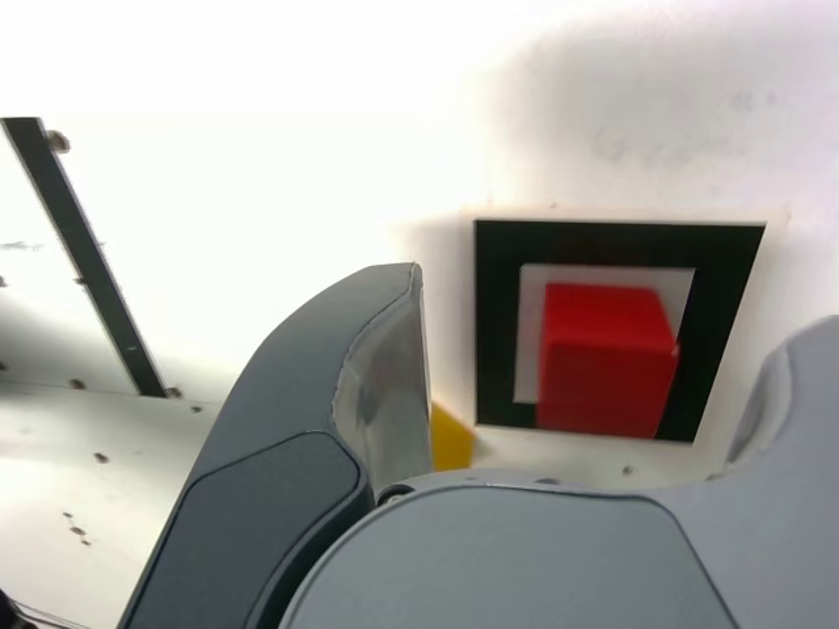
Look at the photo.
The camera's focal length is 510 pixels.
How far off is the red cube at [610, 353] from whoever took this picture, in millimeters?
Approx. 165 millimeters.

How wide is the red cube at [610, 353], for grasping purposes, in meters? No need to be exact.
Approx. 0.04 meters.

